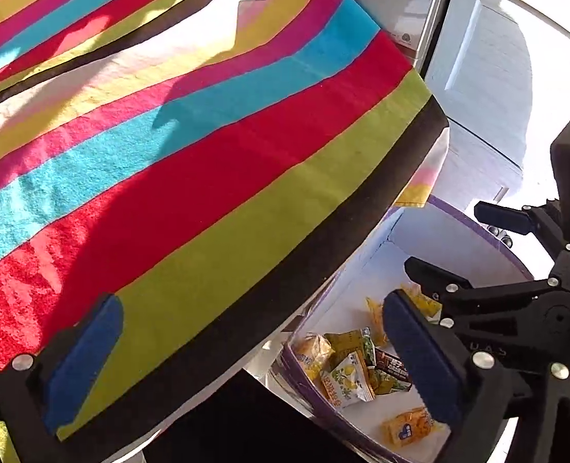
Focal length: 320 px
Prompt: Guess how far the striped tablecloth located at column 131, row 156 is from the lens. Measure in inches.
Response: 7.8in.

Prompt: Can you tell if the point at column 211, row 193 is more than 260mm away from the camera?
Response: No.

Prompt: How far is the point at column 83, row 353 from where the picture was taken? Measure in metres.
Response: 0.076m.

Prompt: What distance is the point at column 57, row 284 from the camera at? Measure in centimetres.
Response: 13.1cm.

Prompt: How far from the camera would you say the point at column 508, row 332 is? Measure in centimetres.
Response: 12.2cm.

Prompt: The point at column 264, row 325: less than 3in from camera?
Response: No.

